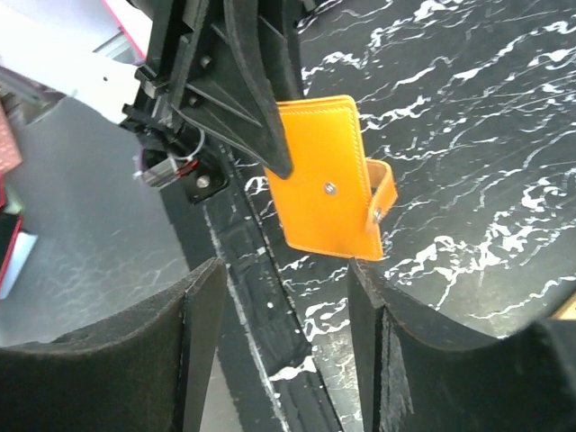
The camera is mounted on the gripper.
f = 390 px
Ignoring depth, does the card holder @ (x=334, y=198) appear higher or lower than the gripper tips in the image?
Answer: higher
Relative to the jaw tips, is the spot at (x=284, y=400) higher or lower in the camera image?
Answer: lower
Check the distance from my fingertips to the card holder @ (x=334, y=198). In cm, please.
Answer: 9.9
